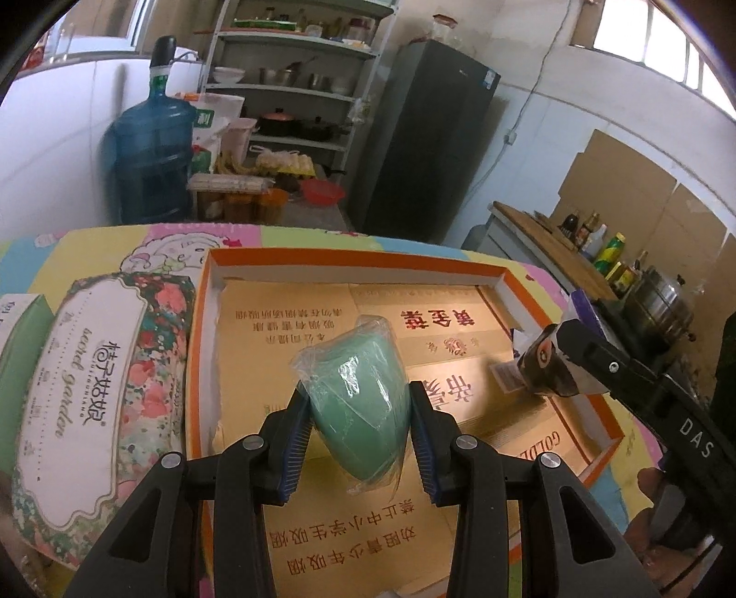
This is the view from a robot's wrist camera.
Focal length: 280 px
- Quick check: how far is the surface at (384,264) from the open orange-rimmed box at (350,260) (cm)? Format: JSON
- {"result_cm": 3}
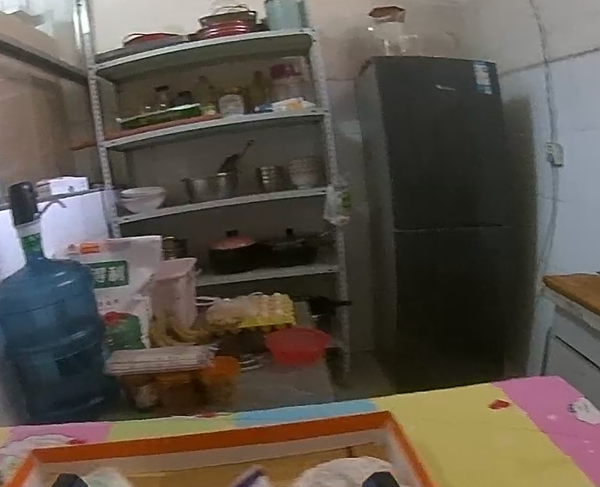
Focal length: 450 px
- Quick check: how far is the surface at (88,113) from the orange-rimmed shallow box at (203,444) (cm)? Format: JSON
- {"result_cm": 221}
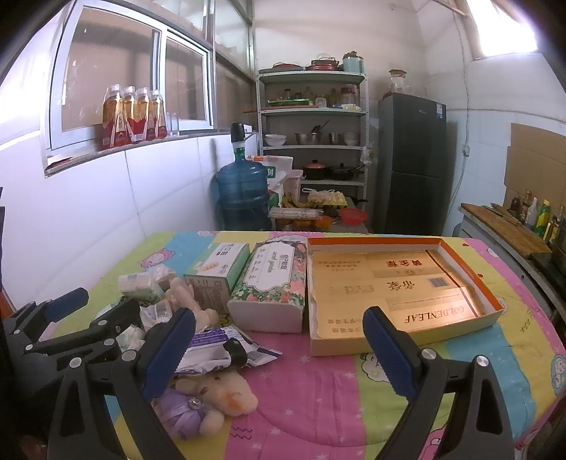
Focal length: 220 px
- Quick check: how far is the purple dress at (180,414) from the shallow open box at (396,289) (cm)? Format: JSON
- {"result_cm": 32}
